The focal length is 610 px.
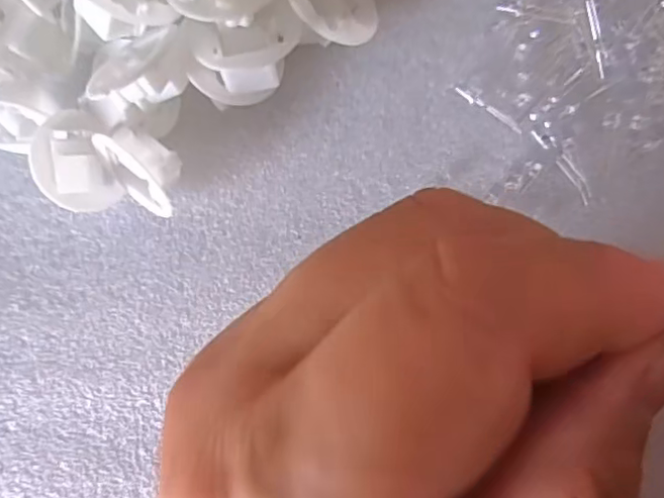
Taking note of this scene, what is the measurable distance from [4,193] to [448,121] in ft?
0.533

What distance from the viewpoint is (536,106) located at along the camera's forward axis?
0.185 meters

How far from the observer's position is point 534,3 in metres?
0.186

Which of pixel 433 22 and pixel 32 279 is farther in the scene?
pixel 32 279

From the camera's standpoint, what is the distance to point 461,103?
7.63 inches

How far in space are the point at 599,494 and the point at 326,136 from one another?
14.6cm

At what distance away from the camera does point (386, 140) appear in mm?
200

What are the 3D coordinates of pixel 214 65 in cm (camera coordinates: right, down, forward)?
(-3.4, -5.4, 18.2)

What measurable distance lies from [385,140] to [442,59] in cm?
3.2

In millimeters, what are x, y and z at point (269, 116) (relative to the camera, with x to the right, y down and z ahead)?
(-21, -45, 208)

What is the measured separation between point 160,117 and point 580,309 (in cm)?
17.0

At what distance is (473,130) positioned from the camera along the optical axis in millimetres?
194

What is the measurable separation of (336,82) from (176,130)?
5.7 centimetres

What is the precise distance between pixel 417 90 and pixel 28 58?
0.413ft

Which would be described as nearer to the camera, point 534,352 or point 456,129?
point 534,352

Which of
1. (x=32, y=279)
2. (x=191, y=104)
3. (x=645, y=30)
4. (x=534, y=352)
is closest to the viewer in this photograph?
(x=534, y=352)

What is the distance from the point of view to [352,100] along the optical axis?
0.662 ft

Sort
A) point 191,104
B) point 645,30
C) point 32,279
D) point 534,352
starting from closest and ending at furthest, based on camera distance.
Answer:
1. point 534,352
2. point 645,30
3. point 191,104
4. point 32,279

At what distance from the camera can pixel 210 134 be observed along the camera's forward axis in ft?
0.690

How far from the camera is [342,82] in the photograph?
20.2 cm

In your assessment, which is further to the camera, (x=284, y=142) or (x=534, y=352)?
(x=284, y=142)

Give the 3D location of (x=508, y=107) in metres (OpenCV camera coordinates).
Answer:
(0.056, -0.044, 0.188)

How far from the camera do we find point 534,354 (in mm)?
70
